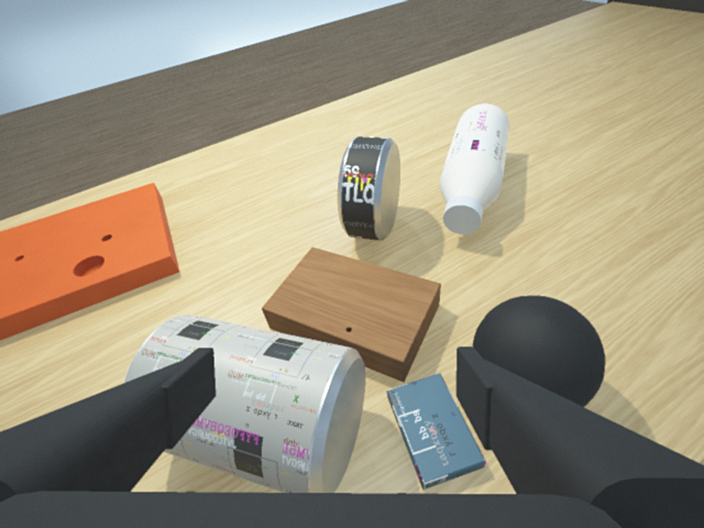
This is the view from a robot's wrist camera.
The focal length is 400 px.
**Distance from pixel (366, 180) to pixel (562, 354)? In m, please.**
0.17 metres

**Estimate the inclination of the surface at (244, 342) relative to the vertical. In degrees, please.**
69°

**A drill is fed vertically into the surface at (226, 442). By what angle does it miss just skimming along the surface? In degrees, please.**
34°

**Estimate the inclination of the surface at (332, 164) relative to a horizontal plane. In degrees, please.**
0°

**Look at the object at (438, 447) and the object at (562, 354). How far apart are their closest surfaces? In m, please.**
0.02 metres

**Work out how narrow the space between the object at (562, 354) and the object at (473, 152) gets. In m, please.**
0.09 metres

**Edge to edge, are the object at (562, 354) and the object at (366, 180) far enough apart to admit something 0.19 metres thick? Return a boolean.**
false

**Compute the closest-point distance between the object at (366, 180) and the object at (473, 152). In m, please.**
0.04 metres

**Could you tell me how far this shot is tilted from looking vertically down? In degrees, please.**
46°

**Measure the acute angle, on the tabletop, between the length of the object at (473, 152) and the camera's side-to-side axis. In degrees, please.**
71°

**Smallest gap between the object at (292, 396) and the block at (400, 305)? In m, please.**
0.02 metres

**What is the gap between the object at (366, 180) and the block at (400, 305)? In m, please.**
0.02 metres

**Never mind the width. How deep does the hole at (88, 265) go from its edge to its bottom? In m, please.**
0.01 metres

